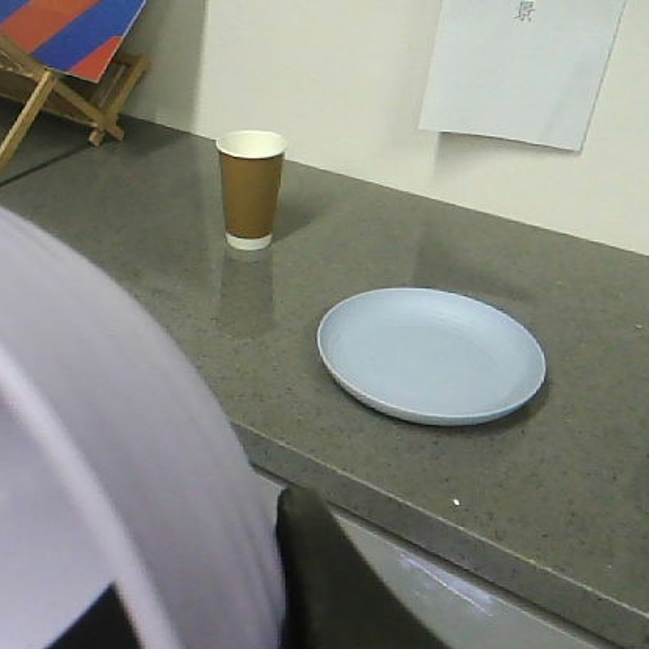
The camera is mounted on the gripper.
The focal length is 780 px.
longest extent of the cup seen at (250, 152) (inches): 5.8
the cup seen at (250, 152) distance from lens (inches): 38.7
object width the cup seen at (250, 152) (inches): 2.6
